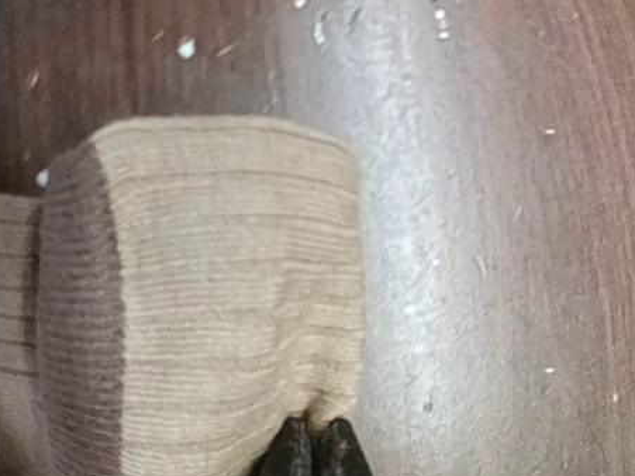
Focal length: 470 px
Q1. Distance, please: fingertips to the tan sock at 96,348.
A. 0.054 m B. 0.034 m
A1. A

